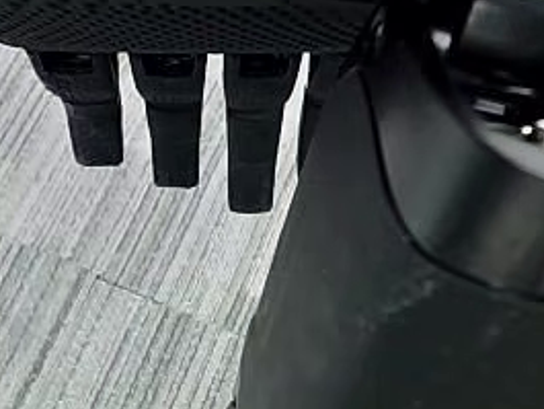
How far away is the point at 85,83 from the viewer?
0.13 meters

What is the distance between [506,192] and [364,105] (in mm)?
18

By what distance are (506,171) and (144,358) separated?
538 millimetres

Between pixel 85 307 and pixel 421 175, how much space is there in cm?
55.9

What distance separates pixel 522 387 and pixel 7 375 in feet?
1.89

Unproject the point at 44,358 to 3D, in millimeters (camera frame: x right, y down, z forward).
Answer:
(-208, 138, 562)

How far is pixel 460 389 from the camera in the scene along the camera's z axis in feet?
0.22

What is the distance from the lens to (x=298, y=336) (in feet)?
0.25

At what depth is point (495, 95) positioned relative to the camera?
0.06 metres

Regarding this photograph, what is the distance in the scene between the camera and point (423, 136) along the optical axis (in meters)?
0.06

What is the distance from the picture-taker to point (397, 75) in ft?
0.20

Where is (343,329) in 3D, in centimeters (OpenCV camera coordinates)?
(0.8, 1.4, 7.0)

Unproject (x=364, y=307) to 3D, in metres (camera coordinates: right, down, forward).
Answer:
(0.009, 0.011, 0.067)

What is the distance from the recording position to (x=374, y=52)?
0.219 feet

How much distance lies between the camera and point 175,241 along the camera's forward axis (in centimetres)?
59.4

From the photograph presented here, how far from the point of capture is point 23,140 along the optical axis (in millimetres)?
643

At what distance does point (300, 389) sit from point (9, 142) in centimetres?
63.8
